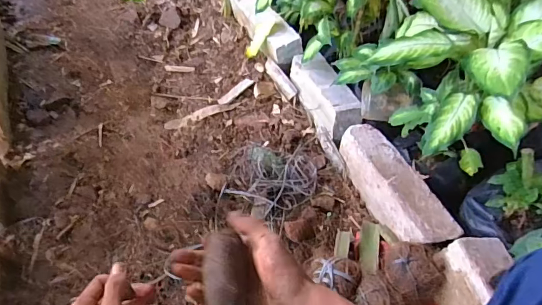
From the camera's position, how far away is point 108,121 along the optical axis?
107.1 centimetres

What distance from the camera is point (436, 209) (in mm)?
763

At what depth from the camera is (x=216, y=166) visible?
3.219 ft

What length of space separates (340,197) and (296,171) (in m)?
0.114

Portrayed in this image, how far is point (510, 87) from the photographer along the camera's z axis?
57.3 cm

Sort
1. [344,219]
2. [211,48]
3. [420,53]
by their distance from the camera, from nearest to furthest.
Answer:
1. [420,53]
2. [344,219]
3. [211,48]

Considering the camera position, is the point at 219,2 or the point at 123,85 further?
the point at 219,2

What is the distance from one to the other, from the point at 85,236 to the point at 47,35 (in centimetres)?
77.4

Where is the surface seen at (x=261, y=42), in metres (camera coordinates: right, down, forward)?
(-0.028, -0.301, 1.114)

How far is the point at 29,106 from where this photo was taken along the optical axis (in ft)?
3.452

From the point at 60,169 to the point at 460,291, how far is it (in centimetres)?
87.9

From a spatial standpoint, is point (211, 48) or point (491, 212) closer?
point (491, 212)

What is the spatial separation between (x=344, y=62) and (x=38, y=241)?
0.775 m

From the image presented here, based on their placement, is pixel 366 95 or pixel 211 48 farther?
pixel 211 48

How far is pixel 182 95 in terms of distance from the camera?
1.159 metres

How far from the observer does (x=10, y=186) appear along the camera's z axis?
85.7cm

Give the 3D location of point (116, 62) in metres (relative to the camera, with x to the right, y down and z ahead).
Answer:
(-0.483, -0.278, 1.226)

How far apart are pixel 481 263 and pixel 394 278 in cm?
13.7

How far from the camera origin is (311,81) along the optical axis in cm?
99.9

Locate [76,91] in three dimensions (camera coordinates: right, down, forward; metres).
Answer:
(-0.561, -0.174, 1.126)

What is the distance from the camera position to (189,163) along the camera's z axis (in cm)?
99.4

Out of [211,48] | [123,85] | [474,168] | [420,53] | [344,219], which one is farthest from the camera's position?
[211,48]

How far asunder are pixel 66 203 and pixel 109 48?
59.1 cm
